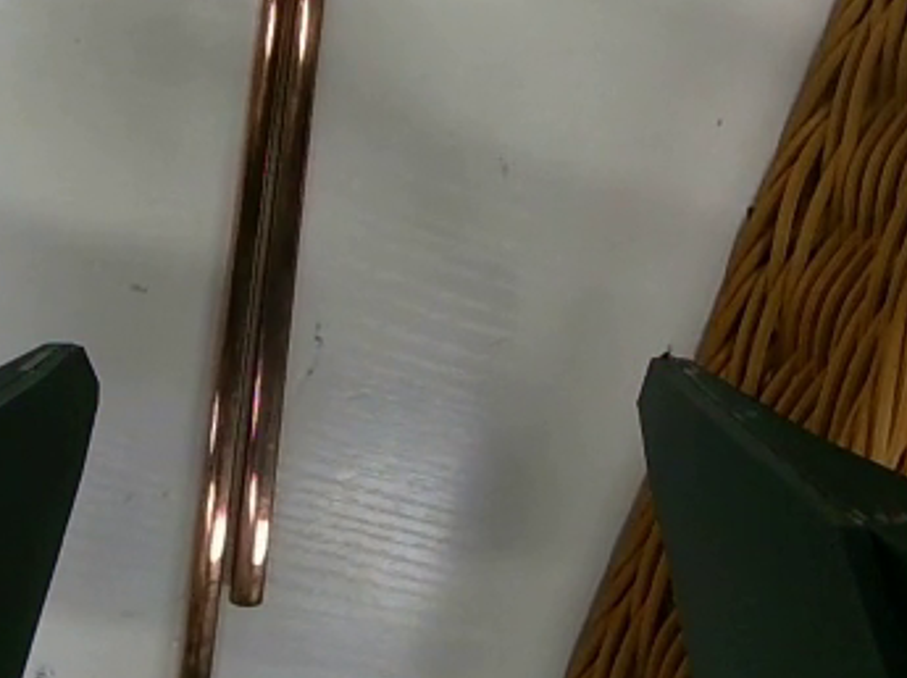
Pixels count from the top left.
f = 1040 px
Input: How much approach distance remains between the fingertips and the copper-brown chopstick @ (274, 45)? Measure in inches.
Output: 2.5 in.
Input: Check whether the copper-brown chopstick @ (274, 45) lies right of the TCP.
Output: No.
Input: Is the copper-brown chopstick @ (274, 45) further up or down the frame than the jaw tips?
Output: Up.
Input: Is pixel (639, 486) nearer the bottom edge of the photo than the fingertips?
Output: Yes.
